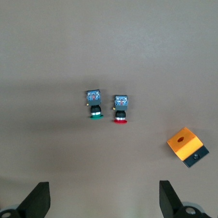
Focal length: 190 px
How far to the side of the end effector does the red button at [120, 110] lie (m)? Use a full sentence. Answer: In the left-right direction, the red button at [120, 110] is displaced from the claw by 0.025 meters right.
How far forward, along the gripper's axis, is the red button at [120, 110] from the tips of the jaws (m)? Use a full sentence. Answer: Along where the gripper points, the separation between its tips and the red button at [120, 110] is 0.349 meters.
